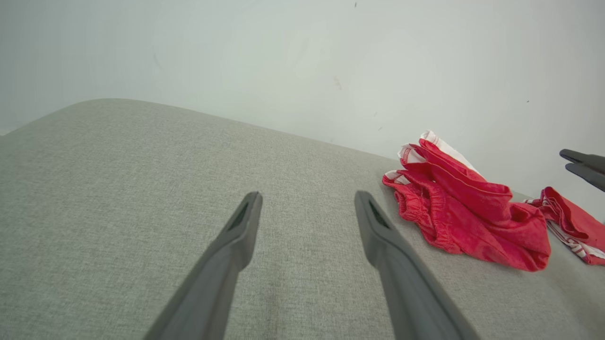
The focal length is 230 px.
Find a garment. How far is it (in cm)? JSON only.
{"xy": [463, 208], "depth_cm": 25.4}
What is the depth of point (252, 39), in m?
0.511
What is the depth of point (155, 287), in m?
0.150
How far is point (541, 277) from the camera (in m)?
0.268
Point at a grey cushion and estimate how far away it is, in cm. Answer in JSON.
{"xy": [118, 189], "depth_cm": 20.5}
